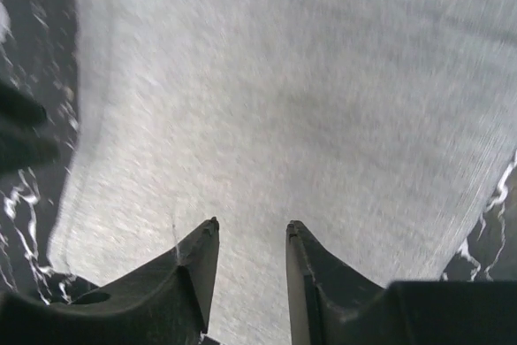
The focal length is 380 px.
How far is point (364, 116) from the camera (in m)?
0.196
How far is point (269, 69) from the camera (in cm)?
20.5
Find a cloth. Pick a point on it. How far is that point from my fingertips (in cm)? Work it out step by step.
Where the fingertips would meet: pixel (249, 229), depth ≈ 14.9 cm
Cloth: pixel (311, 95), depth ≈ 20.1 cm
Ahead = object depth - fingertip depth = 20.1 - 14.9 = 5.2 cm
Right of the fingertips ≈ 3.0 cm
Down from the fingertips ≈ -6.4 cm
Total distance = √(ahead² + right² + down²) = √(5.2² + 3.0² + (-6.4)²) = 8.8 cm
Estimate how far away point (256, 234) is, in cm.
24.6
